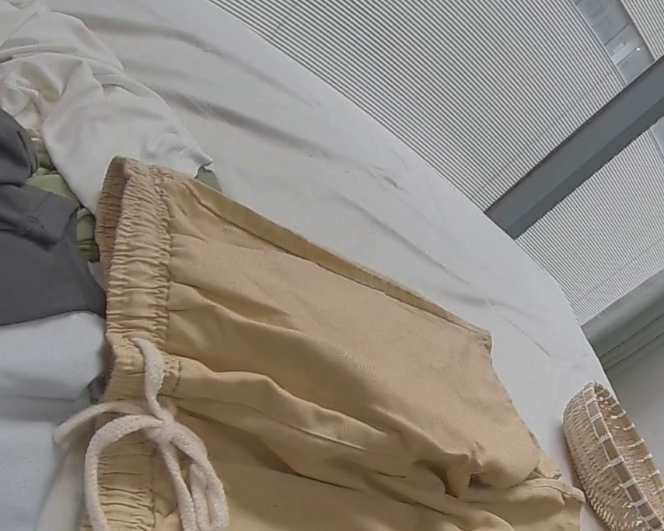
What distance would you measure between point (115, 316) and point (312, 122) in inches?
22.12

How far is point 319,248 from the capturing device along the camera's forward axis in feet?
1.25

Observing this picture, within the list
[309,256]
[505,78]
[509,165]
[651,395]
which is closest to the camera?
[309,256]

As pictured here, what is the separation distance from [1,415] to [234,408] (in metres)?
0.10

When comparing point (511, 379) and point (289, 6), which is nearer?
point (511, 379)

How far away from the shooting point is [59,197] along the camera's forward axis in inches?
8.60

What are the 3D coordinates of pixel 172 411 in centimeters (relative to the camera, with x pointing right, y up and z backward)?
(-7.5, -6.5, -17.2)

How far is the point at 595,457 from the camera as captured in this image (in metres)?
0.41

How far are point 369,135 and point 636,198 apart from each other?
45.26 inches

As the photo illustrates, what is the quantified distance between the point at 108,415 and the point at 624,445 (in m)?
0.79

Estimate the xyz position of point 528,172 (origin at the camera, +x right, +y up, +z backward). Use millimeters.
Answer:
(707, 367, -1401)

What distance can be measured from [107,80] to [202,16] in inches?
22.14

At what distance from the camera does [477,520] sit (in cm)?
24.6

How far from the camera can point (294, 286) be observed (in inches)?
12.58

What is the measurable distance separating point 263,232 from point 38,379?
0.727ft

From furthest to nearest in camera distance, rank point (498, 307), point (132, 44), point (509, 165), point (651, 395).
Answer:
point (651, 395), point (509, 165), point (498, 307), point (132, 44)

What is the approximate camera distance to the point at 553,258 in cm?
148.1

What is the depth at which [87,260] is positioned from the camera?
23.6 cm

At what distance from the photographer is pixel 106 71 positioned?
30.4cm

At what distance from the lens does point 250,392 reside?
18.2 cm

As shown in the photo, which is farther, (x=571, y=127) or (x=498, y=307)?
(x=571, y=127)

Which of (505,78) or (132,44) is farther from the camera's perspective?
(505,78)

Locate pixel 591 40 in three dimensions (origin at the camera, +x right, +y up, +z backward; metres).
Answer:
(0.801, 0.773, -1.109)
